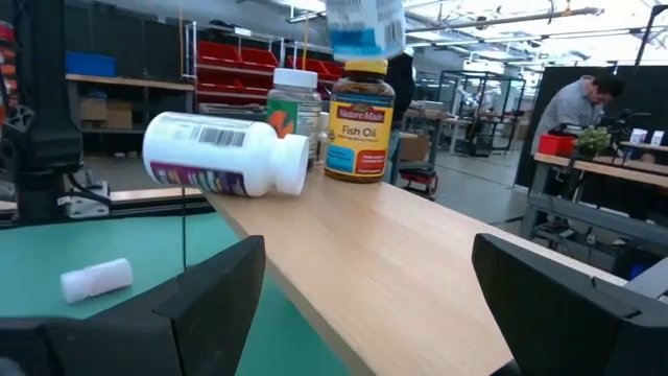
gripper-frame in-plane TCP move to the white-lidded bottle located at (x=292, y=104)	6 centimetres to the left / 1 centimetre up
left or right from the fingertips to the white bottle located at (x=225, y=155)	Left
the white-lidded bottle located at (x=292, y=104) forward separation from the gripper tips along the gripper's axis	28 centimetres
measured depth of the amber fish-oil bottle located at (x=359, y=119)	36 centimetres
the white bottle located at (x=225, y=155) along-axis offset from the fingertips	18 centimetres
